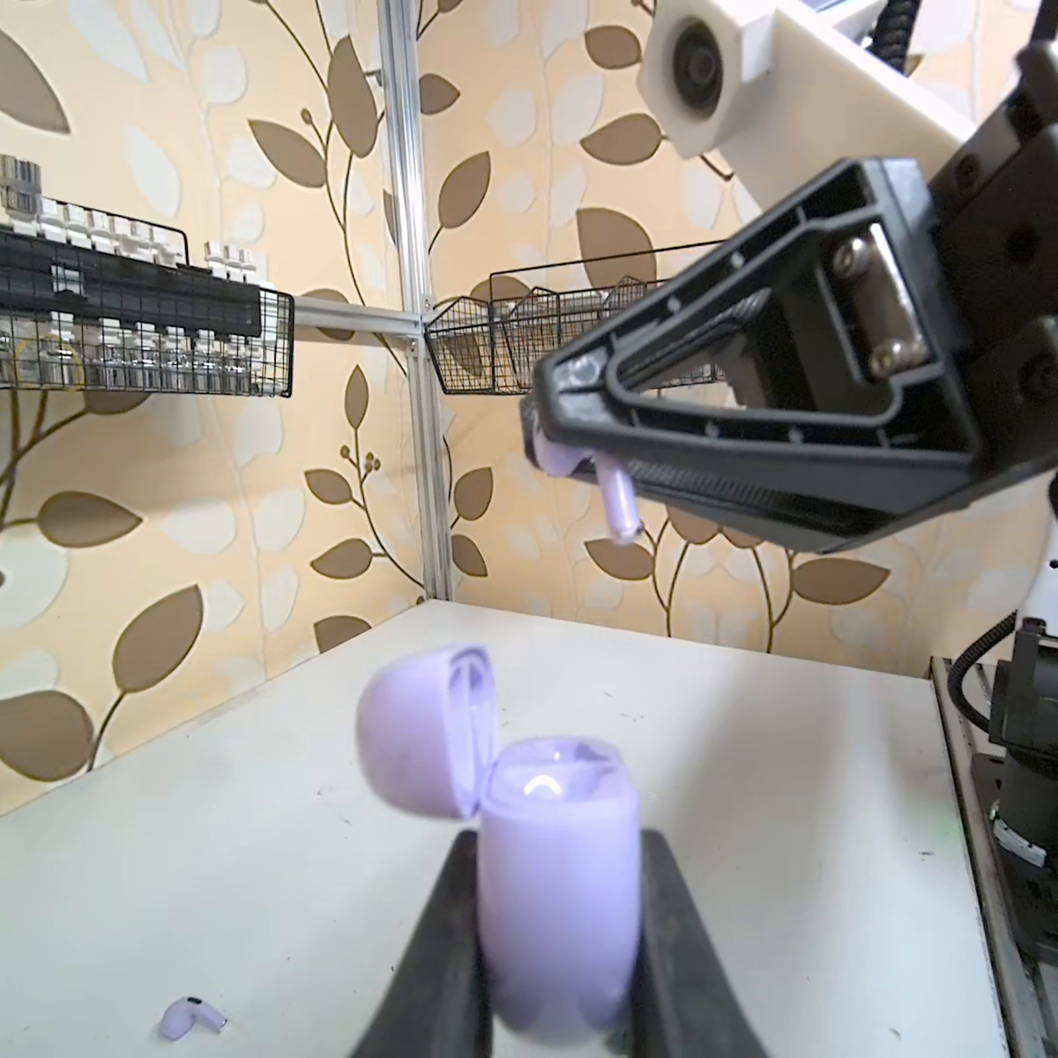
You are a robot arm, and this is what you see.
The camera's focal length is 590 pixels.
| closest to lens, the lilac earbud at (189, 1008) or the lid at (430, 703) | lid |
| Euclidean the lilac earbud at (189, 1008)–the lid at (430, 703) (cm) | 36.7 |
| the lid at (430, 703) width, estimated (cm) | 2.0 |
